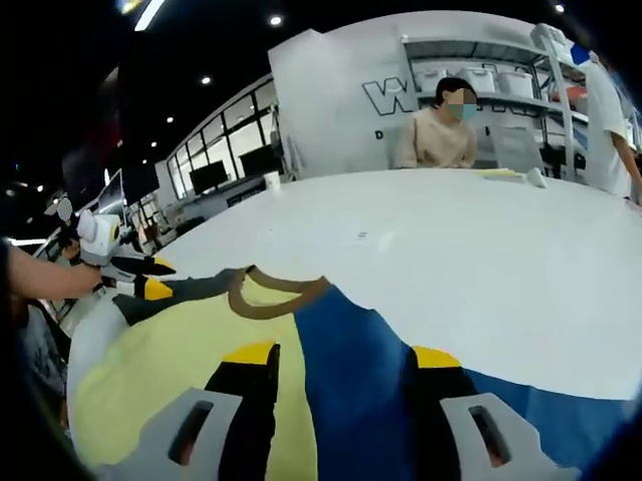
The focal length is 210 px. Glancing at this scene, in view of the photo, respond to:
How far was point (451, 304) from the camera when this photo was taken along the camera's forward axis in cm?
19.6

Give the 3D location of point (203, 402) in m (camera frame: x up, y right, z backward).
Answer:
(-0.053, -0.046, -0.050)

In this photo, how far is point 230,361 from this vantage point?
0.266 feet

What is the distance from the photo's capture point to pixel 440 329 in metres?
0.17

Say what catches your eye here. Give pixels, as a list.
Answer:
- white partition wall [331, 110]

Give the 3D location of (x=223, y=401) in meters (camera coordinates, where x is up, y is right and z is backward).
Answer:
(-0.052, -0.038, -0.052)

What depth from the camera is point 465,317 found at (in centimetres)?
17.5

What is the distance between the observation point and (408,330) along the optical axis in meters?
0.18

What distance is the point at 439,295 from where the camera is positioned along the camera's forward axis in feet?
0.69

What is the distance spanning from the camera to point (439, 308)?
0.641 ft

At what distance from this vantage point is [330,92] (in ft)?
5.66
